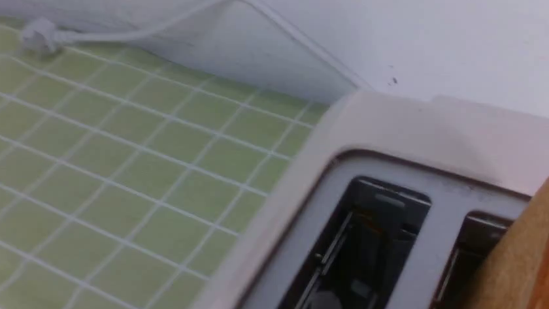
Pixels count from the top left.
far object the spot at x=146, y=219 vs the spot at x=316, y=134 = spot at x=146, y=219
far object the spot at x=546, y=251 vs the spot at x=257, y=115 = spot at x=257, y=115
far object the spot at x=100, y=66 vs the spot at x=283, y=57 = spot at x=100, y=66
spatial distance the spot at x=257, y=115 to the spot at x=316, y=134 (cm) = 26.3
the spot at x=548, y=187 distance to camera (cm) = 16.5
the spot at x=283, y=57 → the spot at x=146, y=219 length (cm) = 17.4
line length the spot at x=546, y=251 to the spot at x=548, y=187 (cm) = 3.3
